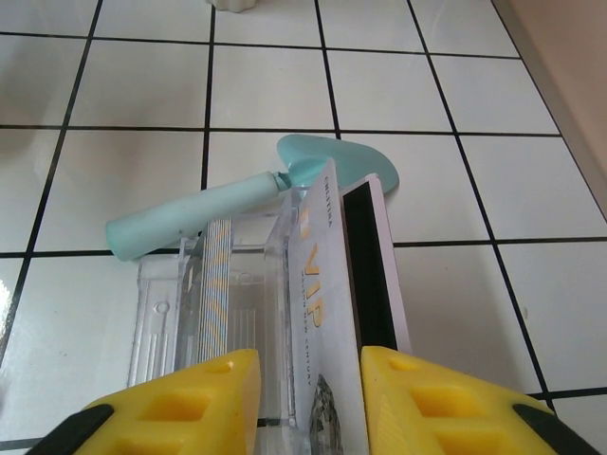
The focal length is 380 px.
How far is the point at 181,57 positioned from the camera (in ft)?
1.029

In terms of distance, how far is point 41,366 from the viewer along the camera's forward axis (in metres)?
0.193

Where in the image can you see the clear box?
(171, 313)

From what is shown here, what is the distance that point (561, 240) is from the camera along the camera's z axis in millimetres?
268

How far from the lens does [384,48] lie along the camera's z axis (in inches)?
13.72

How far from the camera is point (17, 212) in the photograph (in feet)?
0.761

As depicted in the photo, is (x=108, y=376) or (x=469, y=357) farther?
(x=469, y=357)

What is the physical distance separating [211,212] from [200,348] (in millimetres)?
103

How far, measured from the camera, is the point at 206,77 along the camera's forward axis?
30.5 centimetres

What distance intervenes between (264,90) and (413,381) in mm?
280

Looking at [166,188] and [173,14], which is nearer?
[166,188]

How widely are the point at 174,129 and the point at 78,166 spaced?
2.74 inches

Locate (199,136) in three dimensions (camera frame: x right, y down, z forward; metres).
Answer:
(-0.076, -0.070, 0.276)

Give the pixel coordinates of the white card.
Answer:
[318, 313]

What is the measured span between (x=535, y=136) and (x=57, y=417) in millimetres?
388

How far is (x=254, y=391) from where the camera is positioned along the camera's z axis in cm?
8.8

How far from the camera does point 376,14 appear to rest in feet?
1.224

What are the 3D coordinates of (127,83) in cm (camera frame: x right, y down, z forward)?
(-13.8, -11.6, 29.3)

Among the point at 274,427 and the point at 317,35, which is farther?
the point at 317,35
